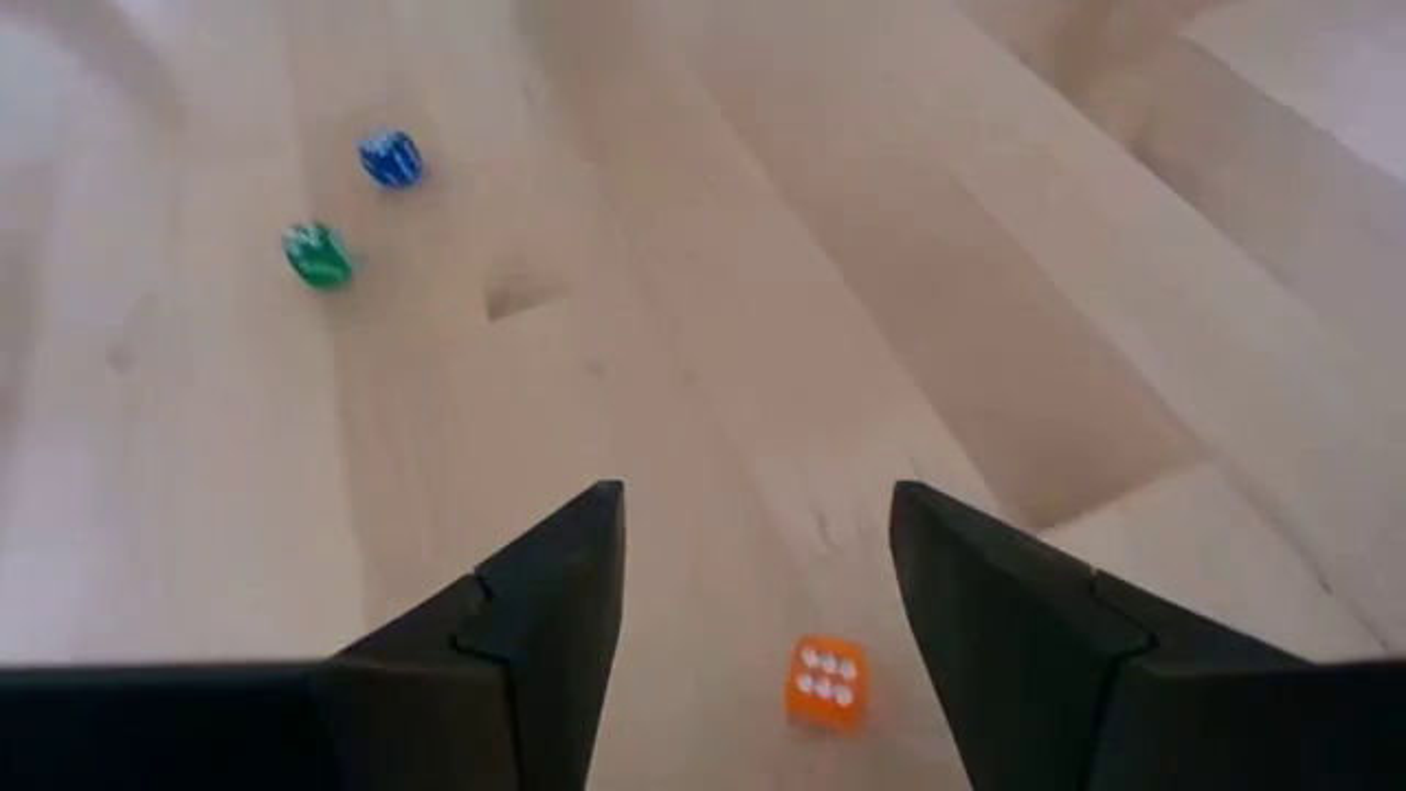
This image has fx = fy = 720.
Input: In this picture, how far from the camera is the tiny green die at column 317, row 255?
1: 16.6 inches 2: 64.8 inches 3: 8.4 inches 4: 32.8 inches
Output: 3
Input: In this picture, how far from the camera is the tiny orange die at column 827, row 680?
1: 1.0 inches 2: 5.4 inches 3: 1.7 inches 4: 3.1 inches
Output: 2
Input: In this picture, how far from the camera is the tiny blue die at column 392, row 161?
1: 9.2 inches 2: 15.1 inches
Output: 1
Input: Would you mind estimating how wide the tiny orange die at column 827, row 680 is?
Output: 0.6 inches
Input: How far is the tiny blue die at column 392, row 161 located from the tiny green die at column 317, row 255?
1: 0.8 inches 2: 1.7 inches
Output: 2
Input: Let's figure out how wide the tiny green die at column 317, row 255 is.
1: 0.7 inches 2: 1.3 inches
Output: 1
